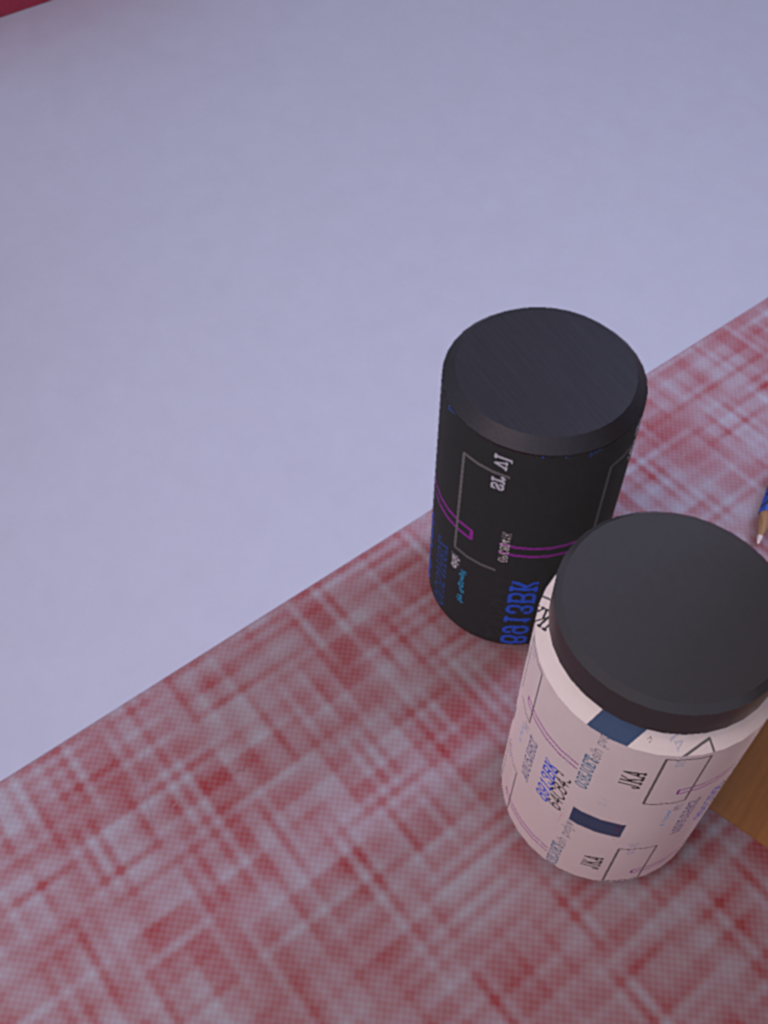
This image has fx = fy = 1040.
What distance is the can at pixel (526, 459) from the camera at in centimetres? 31.7
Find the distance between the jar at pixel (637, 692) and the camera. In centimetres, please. 25.6
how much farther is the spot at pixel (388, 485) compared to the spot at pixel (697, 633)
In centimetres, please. 140.0
